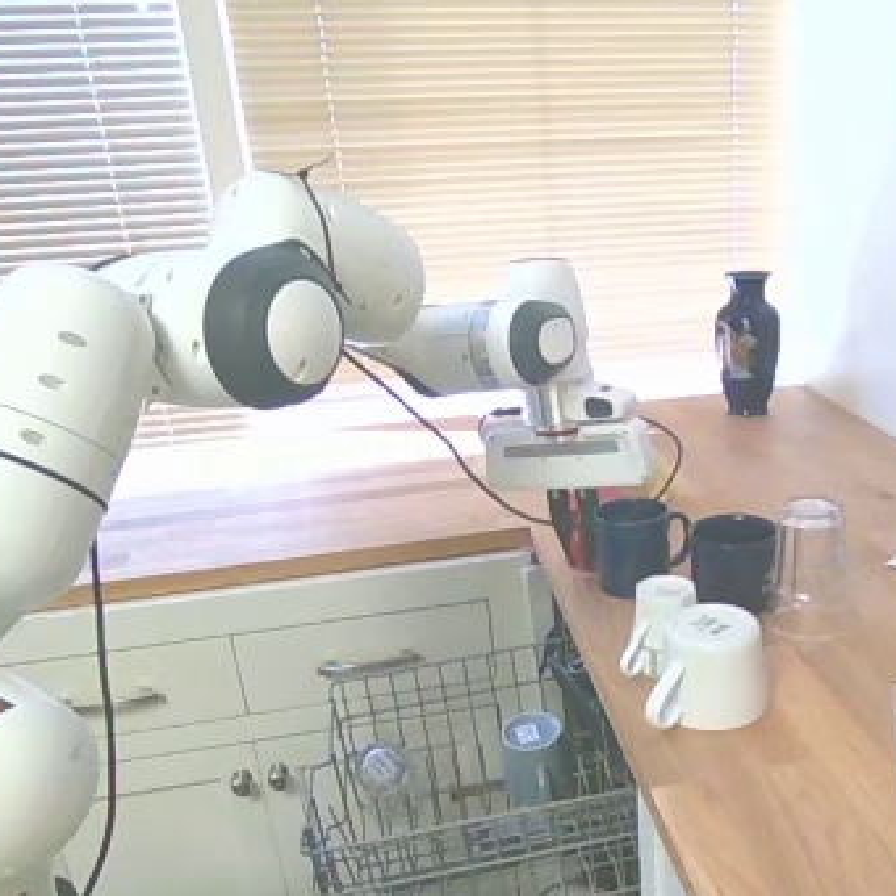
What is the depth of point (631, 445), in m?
1.128
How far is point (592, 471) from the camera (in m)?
1.161
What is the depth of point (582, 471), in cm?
116.6
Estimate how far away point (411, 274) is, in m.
0.837
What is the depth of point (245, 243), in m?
0.729
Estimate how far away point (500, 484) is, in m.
1.210
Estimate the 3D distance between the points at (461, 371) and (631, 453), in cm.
20.9
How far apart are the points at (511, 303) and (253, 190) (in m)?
0.332
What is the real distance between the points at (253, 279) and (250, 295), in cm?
1.2
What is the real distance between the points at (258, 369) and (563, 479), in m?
0.551
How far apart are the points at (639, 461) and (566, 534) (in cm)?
13.7
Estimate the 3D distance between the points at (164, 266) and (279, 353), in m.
0.107
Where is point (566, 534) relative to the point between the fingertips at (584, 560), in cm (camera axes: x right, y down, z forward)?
-2.1, -3.1, -1.7
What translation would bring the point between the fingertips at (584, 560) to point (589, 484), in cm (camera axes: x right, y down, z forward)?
0.6, -8.7, -5.0
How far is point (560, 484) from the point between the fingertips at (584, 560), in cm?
10.1
